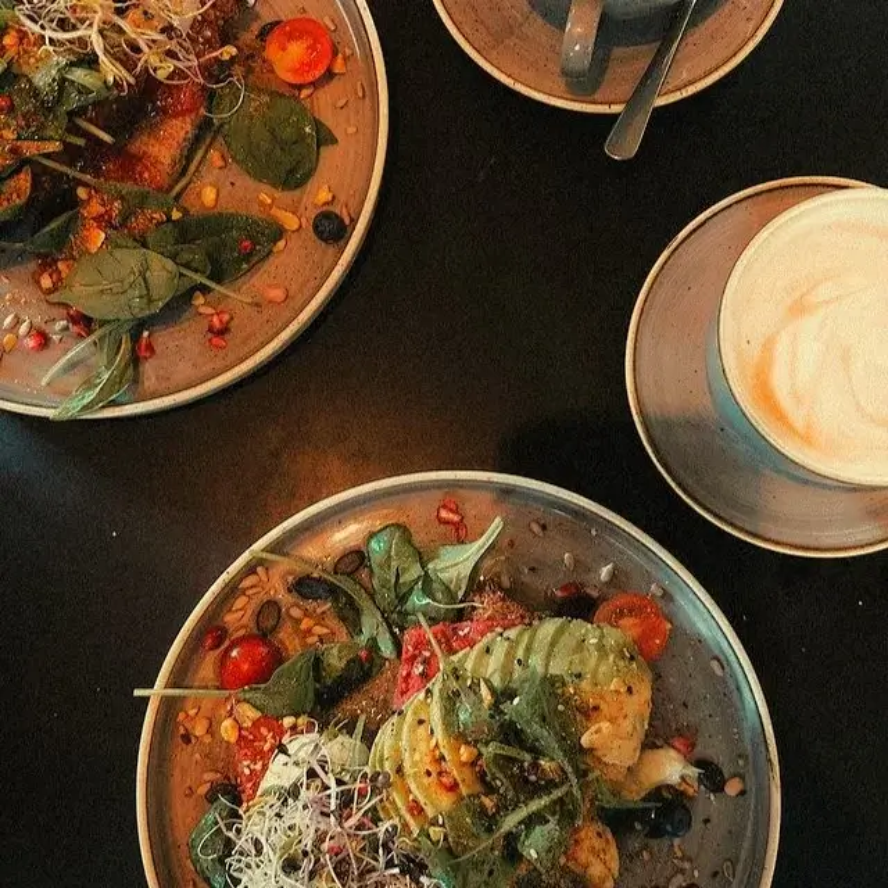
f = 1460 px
> is the plate rim at (458, 480) thinner than 400 millimeters across
Return a boolean.
true
> how long the halved cherry tomato at (637, 622) in real life
31 millimeters
> From this vantage point, how far off is the plate rim at (458, 480)?
624 millimeters
> Give me the depth of the spinach leaf at (547, 726).
563 millimeters
> the depth at the halved cherry tomato at (637, 622)?
623 millimeters
> Estimate the distance from the camera to the sliced avocado at (423, 761).
578 millimeters
